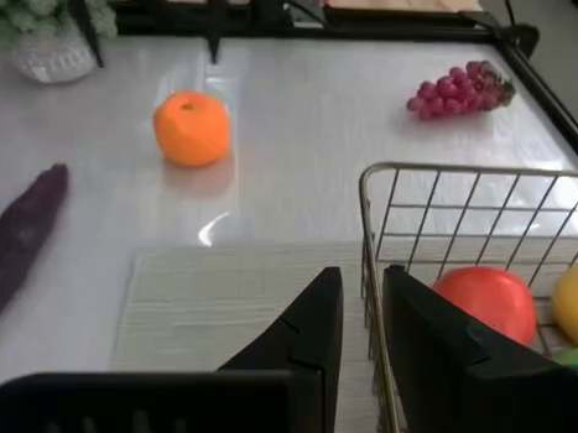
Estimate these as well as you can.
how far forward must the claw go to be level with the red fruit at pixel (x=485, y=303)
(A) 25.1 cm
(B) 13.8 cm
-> B
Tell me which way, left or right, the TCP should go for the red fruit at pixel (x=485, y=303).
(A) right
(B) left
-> A
